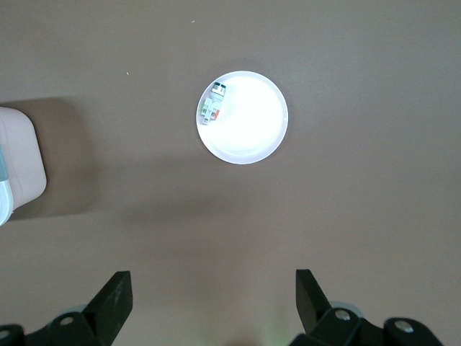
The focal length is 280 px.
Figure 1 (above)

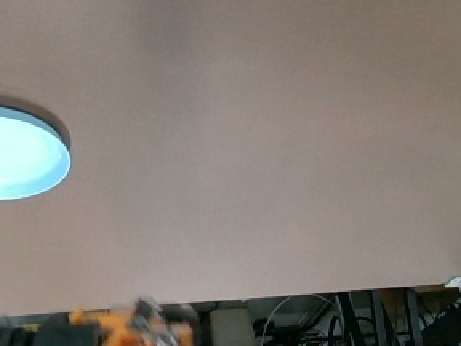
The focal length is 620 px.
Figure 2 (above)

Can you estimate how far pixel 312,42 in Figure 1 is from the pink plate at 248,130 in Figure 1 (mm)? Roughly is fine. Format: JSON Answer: {"result_mm": 214}
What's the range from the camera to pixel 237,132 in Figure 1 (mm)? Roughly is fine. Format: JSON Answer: {"result_mm": 583}
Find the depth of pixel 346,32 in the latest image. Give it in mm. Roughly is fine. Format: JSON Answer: {"result_mm": 606}
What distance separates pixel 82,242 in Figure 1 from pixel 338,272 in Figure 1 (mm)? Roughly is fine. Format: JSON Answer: {"result_mm": 600}
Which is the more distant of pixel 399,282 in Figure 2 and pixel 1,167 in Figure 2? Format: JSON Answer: {"result": "pixel 399,282 in Figure 2"}
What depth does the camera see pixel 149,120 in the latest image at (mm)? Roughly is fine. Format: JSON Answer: {"result_mm": 682}
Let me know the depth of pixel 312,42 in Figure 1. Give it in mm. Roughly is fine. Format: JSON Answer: {"result_mm": 549}
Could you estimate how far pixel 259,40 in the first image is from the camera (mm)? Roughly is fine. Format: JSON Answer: {"result_mm": 551}
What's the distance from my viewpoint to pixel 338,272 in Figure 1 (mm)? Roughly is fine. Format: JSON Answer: {"result_mm": 641}
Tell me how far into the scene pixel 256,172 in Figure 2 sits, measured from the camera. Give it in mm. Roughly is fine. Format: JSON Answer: {"result_mm": 817}
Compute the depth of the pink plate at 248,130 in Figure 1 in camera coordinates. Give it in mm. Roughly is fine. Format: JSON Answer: {"result_mm": 582}
